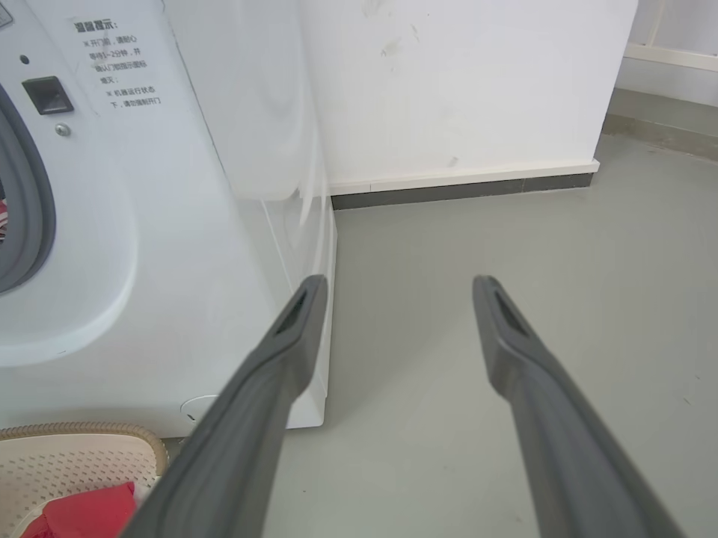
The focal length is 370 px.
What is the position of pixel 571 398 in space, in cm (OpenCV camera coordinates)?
(4.2, 2.6, 7.0)

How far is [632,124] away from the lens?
43.47 inches

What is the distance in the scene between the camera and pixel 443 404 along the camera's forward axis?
1.833ft

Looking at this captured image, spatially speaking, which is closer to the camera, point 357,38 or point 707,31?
point 357,38

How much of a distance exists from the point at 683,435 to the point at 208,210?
2.149 ft

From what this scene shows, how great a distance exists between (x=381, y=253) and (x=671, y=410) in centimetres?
58.6

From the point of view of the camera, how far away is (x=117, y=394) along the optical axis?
0.456 meters

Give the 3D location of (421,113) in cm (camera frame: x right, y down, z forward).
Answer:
(14.0, -35.1, 81.8)

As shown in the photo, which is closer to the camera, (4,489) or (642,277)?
(4,489)

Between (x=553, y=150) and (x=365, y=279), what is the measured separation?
1.856 feet

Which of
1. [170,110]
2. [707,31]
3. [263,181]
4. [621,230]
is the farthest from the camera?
[707,31]

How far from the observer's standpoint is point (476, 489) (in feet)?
1.533

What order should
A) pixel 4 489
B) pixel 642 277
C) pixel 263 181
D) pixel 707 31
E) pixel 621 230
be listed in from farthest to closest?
pixel 707 31 → pixel 621 230 → pixel 642 277 → pixel 4 489 → pixel 263 181

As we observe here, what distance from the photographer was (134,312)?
356 mm

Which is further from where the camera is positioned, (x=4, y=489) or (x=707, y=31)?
(x=707, y=31)

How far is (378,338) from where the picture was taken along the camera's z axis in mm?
665

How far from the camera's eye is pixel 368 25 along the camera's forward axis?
71.1cm

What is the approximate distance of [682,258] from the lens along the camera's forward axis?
703 mm

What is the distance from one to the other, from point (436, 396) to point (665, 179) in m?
0.902

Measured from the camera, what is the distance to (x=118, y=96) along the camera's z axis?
0.747ft

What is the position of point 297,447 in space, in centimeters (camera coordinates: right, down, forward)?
(-8.8, 25.7, 54.2)

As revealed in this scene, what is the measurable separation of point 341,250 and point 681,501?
0.716 metres

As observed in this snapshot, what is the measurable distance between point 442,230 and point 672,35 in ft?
3.495
